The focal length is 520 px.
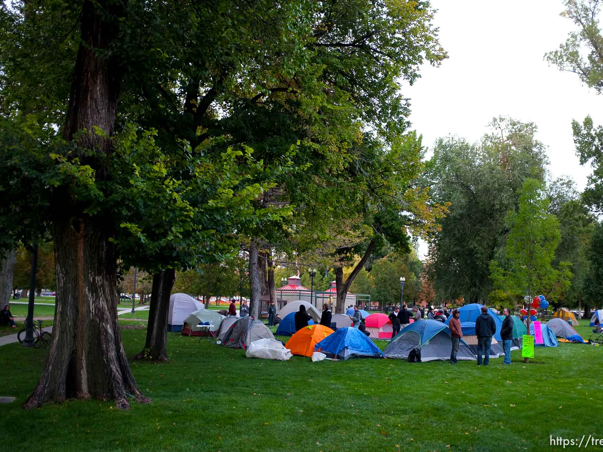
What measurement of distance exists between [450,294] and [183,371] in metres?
27.2

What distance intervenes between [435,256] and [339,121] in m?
27.9

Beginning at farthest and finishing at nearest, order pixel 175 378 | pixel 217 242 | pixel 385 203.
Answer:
1. pixel 385 203
2. pixel 175 378
3. pixel 217 242

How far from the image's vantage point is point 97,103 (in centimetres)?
852

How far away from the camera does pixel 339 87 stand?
13.5m

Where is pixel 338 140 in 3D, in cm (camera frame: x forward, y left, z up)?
(1210, -87, 200)

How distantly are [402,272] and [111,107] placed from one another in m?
48.1

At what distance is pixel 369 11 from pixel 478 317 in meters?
8.85

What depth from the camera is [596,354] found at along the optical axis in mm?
17364

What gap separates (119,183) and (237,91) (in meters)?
5.86

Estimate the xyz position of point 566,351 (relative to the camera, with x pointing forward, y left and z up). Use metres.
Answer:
(18.63, -9.70, -4.59)

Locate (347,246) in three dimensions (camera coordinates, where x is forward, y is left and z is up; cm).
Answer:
(2996, -269, -120)

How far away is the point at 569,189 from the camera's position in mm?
36782

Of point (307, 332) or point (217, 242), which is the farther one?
point (307, 332)

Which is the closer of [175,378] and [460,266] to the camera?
[175,378]

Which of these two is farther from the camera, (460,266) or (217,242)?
(460,266)

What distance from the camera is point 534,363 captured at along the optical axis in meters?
14.9

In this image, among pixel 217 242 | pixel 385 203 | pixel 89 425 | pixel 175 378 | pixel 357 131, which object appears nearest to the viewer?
pixel 89 425

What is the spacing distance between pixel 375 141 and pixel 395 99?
1.31m

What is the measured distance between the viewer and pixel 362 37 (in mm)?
12913

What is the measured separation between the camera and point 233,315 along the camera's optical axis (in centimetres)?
2266

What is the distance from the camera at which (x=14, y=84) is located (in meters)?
14.3

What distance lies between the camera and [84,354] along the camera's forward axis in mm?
8001
